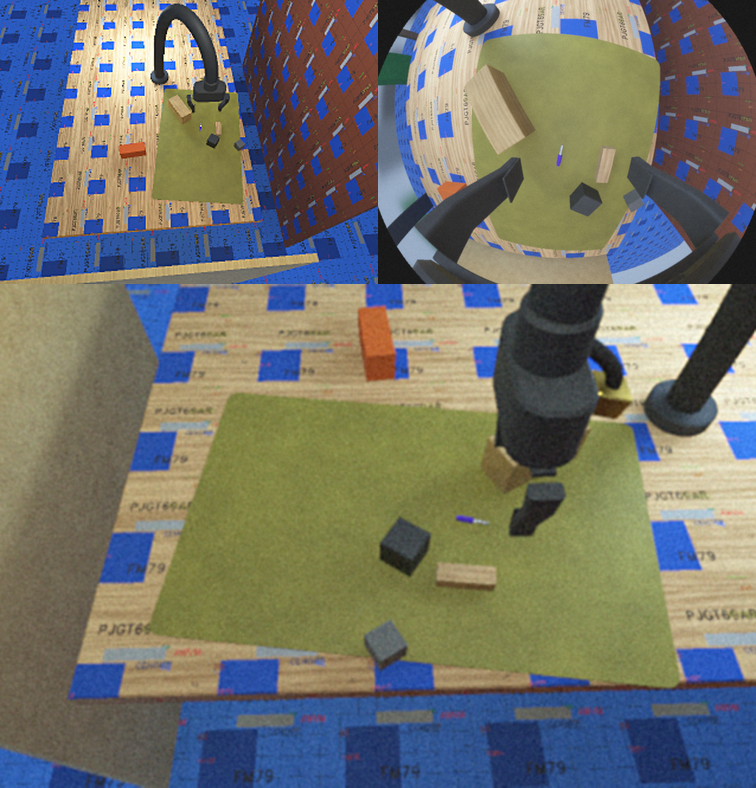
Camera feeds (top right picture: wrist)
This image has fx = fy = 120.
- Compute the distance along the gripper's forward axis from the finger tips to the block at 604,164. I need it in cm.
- 8.2 cm
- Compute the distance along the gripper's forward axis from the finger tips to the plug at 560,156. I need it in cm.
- 9.2 cm
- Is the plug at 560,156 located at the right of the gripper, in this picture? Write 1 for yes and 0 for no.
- 0
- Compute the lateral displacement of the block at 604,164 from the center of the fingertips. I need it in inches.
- right: 2.1 in
